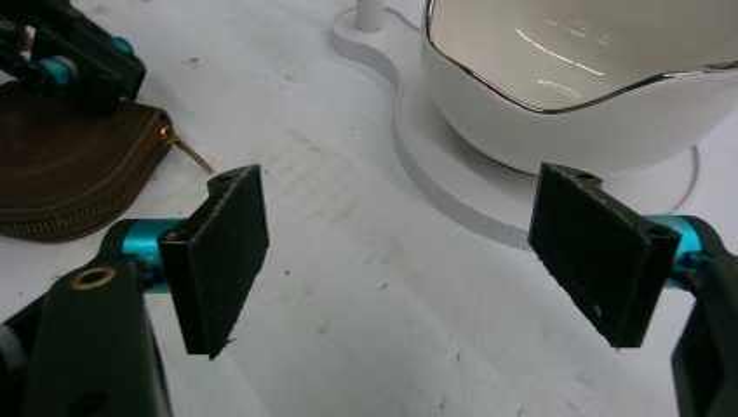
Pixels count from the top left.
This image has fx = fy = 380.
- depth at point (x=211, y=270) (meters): 0.075
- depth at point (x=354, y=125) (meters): 0.233
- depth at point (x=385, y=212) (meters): 0.194
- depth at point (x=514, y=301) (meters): 0.166
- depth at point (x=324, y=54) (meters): 0.281
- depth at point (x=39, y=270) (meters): 0.173
